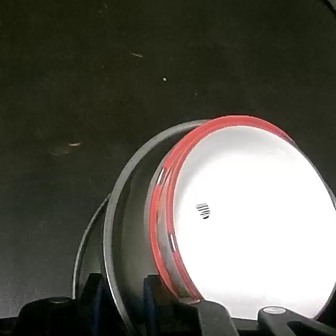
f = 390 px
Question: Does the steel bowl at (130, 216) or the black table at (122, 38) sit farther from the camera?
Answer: the black table

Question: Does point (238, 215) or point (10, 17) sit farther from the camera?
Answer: point (10, 17)

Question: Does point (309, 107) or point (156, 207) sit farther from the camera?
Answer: point (309, 107)

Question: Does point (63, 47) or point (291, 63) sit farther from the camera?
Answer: point (291, 63)

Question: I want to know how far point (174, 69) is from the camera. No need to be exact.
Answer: 30 cm

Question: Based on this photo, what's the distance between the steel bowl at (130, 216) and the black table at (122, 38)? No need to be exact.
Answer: 21 cm

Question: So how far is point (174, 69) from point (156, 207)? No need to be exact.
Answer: 19 cm

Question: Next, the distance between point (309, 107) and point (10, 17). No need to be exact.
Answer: 26 cm

